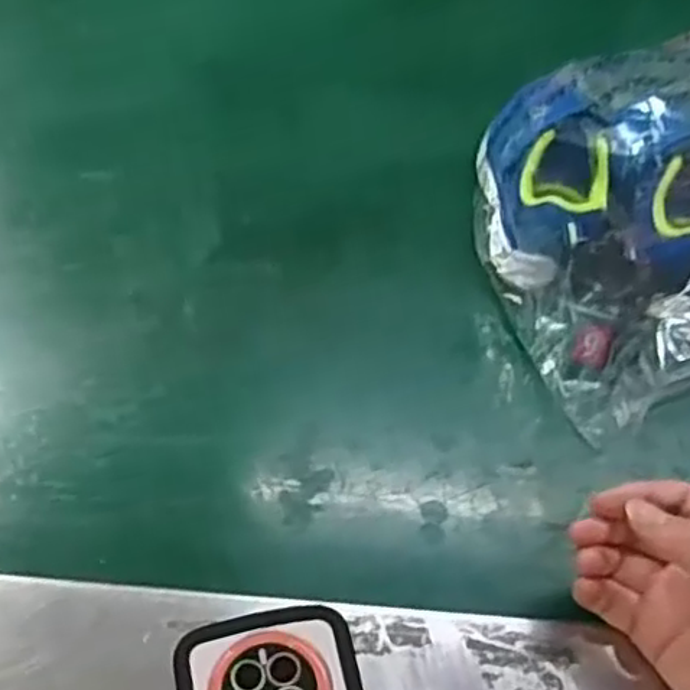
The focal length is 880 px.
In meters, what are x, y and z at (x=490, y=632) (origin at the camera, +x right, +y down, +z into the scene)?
(0.071, 0.140, 0.415)

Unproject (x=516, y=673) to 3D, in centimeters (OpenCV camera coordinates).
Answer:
(8.1, 15.5, 40.3)

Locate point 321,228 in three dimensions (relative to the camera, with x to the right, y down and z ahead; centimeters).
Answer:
(-1.7, -7.1, 59.3)

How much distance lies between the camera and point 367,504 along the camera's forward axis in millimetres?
478

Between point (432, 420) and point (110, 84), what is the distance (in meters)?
0.337

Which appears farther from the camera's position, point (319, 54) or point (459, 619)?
point (319, 54)

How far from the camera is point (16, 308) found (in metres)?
0.540

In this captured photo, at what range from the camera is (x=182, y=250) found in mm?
570

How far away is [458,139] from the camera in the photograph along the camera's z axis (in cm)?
65.6

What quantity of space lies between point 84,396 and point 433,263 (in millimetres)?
231

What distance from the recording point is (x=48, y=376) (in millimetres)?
509

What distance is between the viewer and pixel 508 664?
40.5cm

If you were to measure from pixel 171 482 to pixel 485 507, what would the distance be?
0.174 m

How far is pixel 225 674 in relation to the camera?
37.5cm

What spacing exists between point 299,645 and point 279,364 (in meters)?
0.190

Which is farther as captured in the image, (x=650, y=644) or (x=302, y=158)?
(x=302, y=158)

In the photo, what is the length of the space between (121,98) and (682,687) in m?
0.510

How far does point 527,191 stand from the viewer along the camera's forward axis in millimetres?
561

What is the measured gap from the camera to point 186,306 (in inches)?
21.45

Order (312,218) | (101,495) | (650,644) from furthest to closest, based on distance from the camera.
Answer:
(312,218), (101,495), (650,644)

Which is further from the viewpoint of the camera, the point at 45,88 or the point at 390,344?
the point at 45,88

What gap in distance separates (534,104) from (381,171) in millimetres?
104

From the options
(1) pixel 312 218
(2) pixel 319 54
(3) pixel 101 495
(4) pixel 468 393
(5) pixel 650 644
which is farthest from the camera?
(2) pixel 319 54
